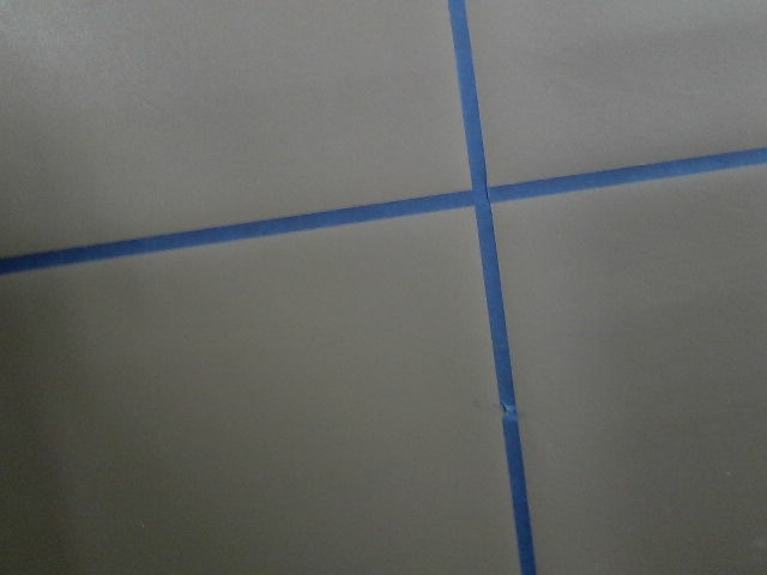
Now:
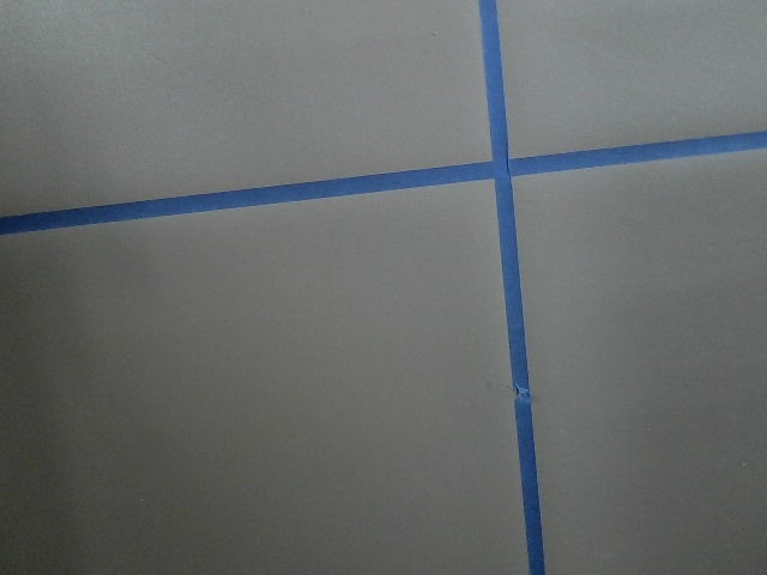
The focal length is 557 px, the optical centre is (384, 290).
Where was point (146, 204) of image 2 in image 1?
[142, 241]
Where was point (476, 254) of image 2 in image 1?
[460, 279]
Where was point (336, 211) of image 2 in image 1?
[324, 242]
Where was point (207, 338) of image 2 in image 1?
[204, 367]
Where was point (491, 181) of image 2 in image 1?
[472, 208]
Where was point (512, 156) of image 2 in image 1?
[490, 184]
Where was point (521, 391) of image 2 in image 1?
[508, 408]
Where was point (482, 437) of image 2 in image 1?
[472, 455]
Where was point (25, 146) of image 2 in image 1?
[25, 190]
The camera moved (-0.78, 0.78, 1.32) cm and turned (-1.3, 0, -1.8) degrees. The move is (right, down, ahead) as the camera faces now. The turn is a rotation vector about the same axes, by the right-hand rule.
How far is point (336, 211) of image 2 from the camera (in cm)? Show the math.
Match in image 1: (324, 242)
Lens distortion: small
Without the rotation = (324, 242) rotated by (1.3, 0, 1.8) degrees = (326, 227)
Disparity in y = 227 - 211 = 16 px
Pixels from centre = 227 - 290 = -63 px
Depth = (focal length * move down - pixels from centre * move ahead) / disparity = (557 * 0.78 - (-63) * 1.32) / 16 = (434.46 - (-83.16)) / 16 = 517.62 / 16 = 32.4 cm
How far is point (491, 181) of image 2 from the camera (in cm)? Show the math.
Match in image 1: (472, 208)
Lens distortion: small
Without the rotation = (472, 208) rotated by (1.3, 0, 1.8) degrees = (475, 198)
Disparity in y = 198 - 181 = 17 px
Pixels from centre = 198 - 290 = -92 px
Depth = (focal length * move down - pixels from centre * move ahead) / disparity = (557 * 0.78 - (-92) * 1.32) / 17 = (434.46 - (-121.44)) / 17 = 555.9 / 17 = 32.7 cm
